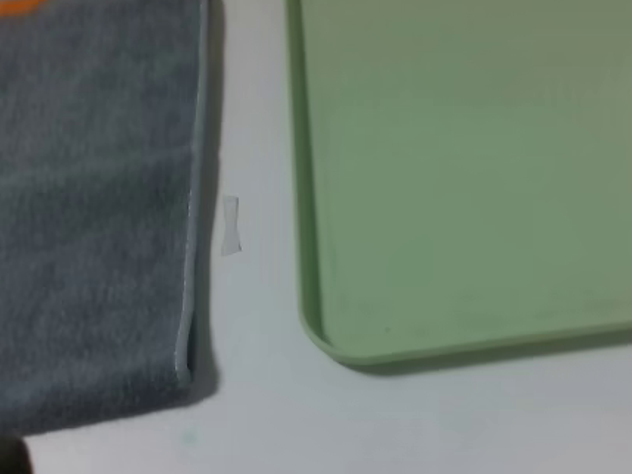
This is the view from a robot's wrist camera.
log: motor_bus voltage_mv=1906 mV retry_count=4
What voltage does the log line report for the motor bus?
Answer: The log line reports a voltage of 1906 mV.
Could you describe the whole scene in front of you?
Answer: I'm looking at a pale surface with a dark grey cloth on the left and a green tray with a raised rim on the right. A small whitish scrap lies in the gap between them. There is also a bit of orange at the top left and something black at the bottom left corner.
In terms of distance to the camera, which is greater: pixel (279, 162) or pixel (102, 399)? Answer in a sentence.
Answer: In terms of distance to the camera, between pixel (279, 162) and pixel (102, 399) the larger belongs to pixel (279, 162).
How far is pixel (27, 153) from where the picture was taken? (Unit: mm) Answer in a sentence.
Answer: Pixel (27, 153) appears at a camera distance of 531 mm.
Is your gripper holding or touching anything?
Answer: I can't see anything being held or touched by my gripper in this view.
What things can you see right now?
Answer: I can see a grey cloth, a green tray, a small whitish scrap, a bit of something orange and a dark object in the corner, all on or around a pale surface.
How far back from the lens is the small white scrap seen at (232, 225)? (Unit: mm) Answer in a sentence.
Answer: In camera coordinates, the small white scrap seen at (232, 225) has a depth of 487 mm.
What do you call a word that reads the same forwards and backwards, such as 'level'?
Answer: A word like that is called a palindrome.
